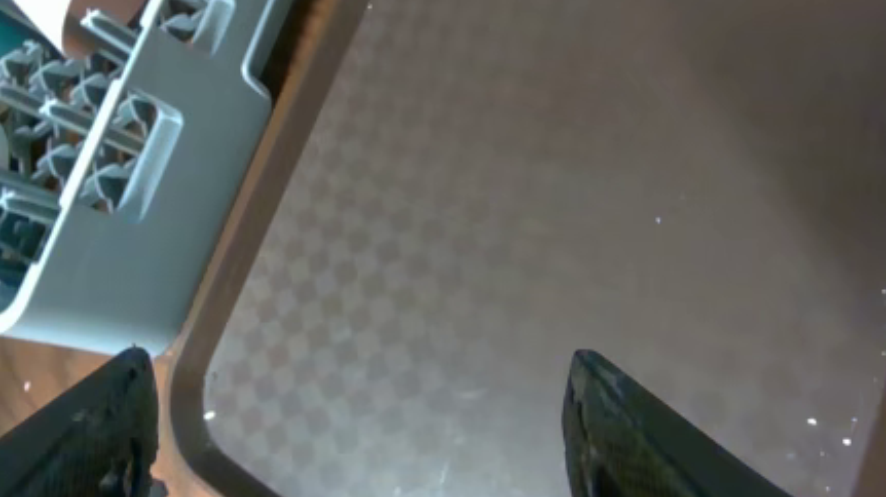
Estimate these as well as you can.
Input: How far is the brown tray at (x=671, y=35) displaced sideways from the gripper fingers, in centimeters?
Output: Just about 14.1 cm right.
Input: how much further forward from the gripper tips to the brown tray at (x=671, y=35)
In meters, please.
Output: About 0.223 m.
